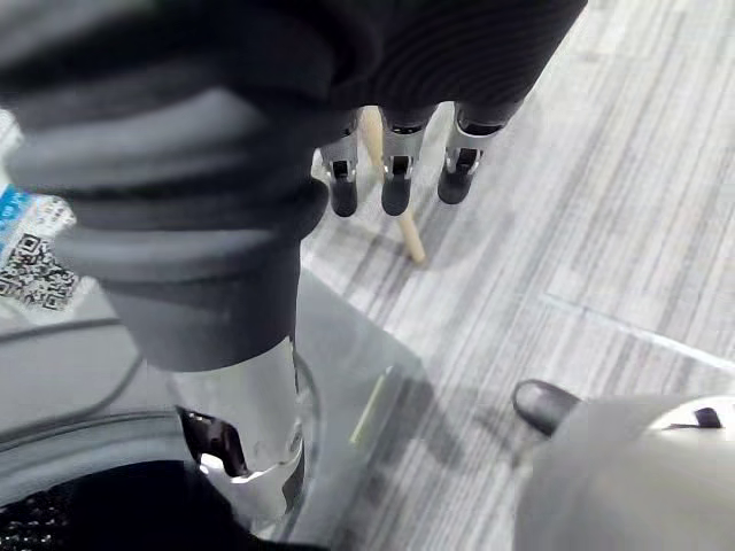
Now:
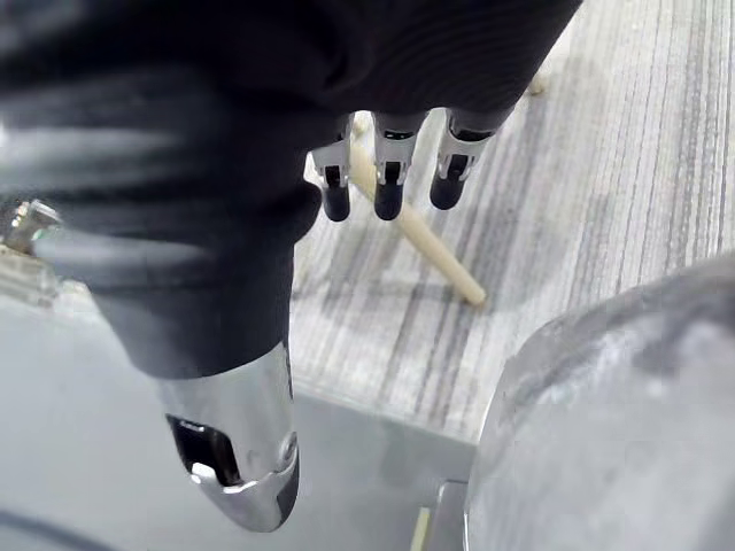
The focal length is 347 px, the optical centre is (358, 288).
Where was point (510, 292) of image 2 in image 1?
[440, 258]
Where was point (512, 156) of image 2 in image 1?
hidden
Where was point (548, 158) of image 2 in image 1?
[489, 170]
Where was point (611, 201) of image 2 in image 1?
[516, 217]
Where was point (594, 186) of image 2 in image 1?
[509, 203]
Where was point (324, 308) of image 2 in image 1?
hidden
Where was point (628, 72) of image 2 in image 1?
[557, 126]
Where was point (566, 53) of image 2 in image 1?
hidden
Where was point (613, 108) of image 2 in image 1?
[539, 150]
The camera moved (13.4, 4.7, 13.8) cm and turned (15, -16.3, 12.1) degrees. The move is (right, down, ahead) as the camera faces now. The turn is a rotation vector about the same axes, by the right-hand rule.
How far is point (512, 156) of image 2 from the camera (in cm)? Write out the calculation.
Same point in image 1: hidden, so can't triangulate
Estimated depth ≈ 47.9 cm
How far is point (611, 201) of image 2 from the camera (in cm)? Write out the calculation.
Same point in image 1: (516, 217)
Lens distortion: small
With the camera's turn undone = (516, 217) rotated by (-15, 16.3, -12.1) degrees = (635, 256)
Parallax in y = 256 - 201 = 55 px
Pixels from centre = 256 - 288 = -32 px
Depth = (focal length · move down - pixels from centre · move ahead) / parallax = (347 · 4.7 - (-32) · 13.8) / 55 = (1630.9 - (-441.6)) / 55 = 2072.5 / 55 = 37.7 cm
